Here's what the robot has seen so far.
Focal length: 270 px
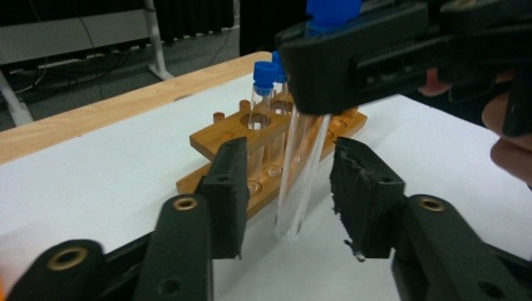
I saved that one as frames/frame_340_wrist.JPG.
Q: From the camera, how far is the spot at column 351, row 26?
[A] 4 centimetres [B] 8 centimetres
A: B
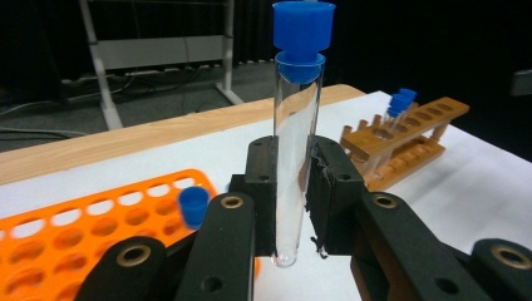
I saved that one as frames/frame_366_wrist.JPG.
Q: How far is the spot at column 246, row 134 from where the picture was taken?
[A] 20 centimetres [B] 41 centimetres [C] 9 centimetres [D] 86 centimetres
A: B
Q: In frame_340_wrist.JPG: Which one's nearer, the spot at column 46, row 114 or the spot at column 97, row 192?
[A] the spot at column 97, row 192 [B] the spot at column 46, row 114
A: A
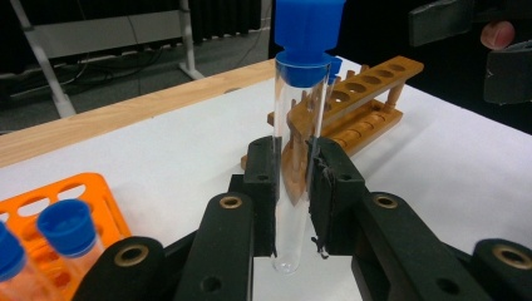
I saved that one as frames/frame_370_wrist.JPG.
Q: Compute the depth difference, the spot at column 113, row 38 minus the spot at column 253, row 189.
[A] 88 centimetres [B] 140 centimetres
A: B
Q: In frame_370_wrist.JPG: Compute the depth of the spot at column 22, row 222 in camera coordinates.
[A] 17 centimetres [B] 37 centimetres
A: A
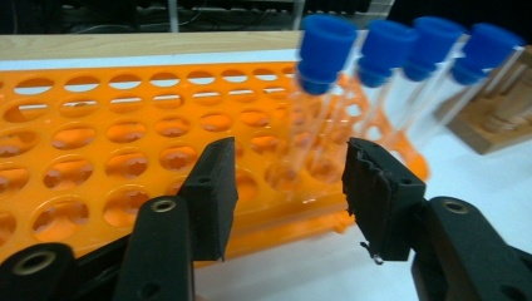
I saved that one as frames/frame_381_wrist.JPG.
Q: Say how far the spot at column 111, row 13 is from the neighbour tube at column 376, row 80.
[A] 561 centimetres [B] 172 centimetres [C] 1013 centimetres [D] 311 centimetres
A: B
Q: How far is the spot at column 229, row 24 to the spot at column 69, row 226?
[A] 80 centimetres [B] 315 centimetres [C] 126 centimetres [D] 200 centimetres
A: D
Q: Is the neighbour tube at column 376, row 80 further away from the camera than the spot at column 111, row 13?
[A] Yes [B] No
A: B
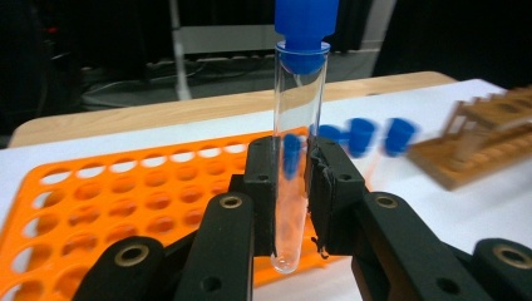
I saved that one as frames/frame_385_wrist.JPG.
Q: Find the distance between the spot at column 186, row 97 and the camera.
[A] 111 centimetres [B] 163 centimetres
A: B
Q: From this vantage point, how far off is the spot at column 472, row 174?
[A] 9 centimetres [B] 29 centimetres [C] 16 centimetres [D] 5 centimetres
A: B
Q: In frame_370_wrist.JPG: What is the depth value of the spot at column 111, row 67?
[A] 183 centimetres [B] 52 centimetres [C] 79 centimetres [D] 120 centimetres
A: A
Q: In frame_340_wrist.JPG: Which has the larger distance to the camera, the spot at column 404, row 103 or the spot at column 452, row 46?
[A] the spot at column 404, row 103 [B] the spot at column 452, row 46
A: A
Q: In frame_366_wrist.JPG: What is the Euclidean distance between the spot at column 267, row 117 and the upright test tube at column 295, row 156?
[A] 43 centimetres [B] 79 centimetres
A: A
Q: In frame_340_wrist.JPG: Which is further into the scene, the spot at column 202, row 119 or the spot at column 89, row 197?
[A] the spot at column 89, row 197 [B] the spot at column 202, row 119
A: B
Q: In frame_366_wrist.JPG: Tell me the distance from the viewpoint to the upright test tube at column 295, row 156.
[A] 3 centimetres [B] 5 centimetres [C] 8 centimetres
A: C
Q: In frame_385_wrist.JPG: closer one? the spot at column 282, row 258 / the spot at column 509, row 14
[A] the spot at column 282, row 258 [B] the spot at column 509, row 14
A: A
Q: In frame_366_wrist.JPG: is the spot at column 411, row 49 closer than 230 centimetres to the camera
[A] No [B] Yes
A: B
